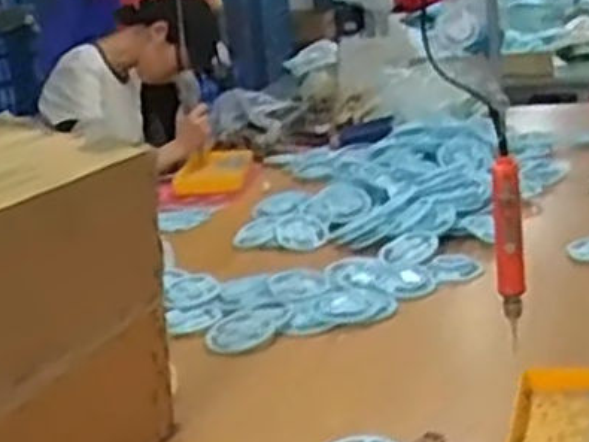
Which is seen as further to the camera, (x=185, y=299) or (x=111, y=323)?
(x=185, y=299)

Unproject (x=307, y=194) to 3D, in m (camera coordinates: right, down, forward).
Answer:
(0.024, -0.046, 1.879)

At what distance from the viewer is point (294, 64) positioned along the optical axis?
289.0 centimetres

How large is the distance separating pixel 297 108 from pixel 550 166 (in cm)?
81.0

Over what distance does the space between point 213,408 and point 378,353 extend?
0.780 feet

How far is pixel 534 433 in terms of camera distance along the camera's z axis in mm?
1088

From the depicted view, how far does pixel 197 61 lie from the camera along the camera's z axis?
2237 millimetres

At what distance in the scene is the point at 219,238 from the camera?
6.185 feet

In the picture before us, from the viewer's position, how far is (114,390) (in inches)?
44.06

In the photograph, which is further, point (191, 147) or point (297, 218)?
point (191, 147)

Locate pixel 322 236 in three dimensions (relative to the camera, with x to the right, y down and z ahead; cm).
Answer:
(4.6, 2.6, 172.8)

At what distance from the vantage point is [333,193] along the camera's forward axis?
1846mm

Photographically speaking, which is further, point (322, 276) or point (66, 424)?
point (322, 276)

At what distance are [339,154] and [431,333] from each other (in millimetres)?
688

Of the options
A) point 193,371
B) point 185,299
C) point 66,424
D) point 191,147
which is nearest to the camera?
point 66,424

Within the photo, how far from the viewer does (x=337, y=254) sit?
1651 mm

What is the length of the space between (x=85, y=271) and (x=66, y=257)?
29mm

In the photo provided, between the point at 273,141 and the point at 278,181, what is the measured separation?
0.258 metres

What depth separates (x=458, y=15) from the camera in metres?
2.214

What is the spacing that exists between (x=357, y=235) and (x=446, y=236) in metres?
0.166

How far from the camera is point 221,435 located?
4.083 feet

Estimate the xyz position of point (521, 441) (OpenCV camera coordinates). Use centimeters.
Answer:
(23.2, 22.6, 108.1)

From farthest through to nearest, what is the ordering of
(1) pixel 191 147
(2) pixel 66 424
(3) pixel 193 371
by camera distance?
(1) pixel 191 147, (3) pixel 193 371, (2) pixel 66 424
